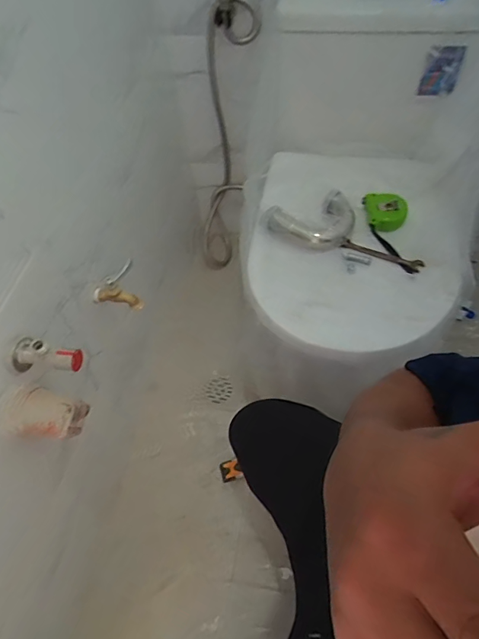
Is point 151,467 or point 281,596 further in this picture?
point 151,467

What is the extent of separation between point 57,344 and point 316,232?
1.423ft

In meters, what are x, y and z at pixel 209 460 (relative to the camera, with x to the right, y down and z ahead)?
(-0.066, 0.309, 0.943)

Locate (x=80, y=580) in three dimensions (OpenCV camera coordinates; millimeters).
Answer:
(-286, 468, 772)

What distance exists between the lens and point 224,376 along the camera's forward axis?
104.8 centimetres

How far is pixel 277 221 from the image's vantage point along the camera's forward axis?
2.332ft

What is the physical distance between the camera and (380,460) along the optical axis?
0.19m

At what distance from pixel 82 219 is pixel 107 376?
531 mm

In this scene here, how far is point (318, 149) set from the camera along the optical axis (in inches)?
31.81

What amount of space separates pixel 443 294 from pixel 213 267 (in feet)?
2.40

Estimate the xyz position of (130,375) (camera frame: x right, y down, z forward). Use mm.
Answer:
(-265, 137, 1047)

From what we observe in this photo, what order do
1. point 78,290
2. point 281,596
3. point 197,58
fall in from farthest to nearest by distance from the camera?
point 197,58 → point 281,596 → point 78,290

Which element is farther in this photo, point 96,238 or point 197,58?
point 96,238

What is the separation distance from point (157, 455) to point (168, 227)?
2.095 ft

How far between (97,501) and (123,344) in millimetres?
376

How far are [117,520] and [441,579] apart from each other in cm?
83.9

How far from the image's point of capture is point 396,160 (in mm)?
802

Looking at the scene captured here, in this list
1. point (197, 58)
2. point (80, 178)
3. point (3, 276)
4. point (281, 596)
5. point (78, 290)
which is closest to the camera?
point (3, 276)

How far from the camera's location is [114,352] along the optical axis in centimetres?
105.6

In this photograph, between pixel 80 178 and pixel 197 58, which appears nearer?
pixel 197 58

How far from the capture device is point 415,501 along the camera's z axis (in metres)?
0.16

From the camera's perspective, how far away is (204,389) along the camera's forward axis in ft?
3.40

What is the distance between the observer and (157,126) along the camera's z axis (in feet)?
3.52
